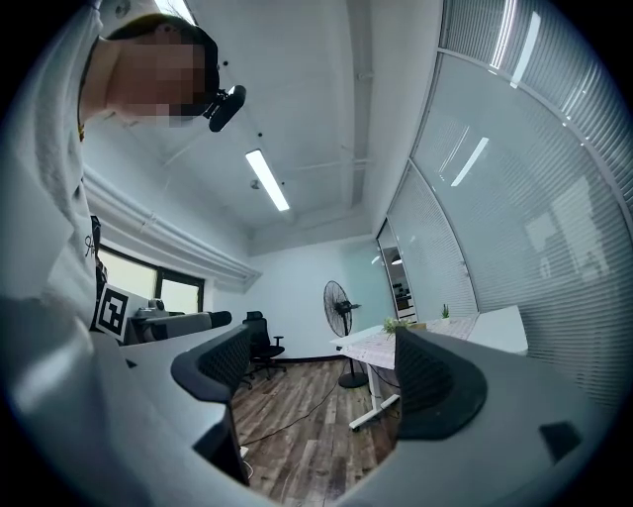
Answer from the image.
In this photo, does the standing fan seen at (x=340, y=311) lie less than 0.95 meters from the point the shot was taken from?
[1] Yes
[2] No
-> 2
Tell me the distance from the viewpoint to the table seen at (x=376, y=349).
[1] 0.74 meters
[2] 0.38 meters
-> 1
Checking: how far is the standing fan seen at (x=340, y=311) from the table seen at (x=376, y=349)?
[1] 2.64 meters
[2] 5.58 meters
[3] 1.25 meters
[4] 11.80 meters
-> 3
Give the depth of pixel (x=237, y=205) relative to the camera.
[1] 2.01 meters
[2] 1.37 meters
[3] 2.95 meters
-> 3
